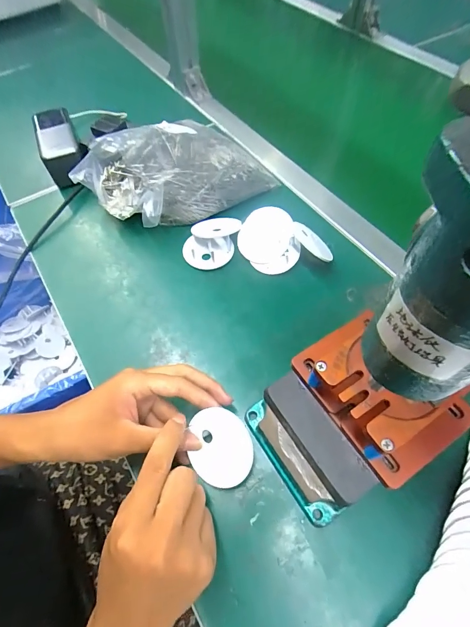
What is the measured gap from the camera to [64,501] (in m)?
0.389

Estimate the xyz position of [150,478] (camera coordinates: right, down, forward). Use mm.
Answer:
(-58, 113, 229)

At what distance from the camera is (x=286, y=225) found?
39.0 cm

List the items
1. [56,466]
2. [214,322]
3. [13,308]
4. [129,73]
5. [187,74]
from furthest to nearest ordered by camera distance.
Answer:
1. [13,308]
2. [129,73]
3. [187,74]
4. [56,466]
5. [214,322]

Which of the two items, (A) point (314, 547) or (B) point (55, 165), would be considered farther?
(B) point (55, 165)

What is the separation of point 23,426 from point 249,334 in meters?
0.224

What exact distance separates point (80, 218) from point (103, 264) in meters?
0.092

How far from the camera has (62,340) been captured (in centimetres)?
79.9

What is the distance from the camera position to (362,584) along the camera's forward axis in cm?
24.3

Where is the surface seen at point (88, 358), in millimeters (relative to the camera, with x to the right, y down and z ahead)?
(-157, 48, 358)

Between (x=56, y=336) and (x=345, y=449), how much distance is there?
0.754 meters

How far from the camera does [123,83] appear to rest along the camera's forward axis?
69.9 cm

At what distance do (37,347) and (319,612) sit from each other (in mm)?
778

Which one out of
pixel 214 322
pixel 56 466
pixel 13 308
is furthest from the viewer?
pixel 13 308

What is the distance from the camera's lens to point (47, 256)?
1.415ft

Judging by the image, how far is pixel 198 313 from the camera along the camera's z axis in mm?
383

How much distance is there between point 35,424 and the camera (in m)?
0.270

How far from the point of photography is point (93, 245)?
44.1cm

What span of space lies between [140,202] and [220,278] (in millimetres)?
133

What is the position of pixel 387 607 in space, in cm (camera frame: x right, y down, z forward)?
(10.8, 20.7, 23.4)

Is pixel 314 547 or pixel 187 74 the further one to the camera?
pixel 187 74

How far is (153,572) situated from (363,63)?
0.978 m
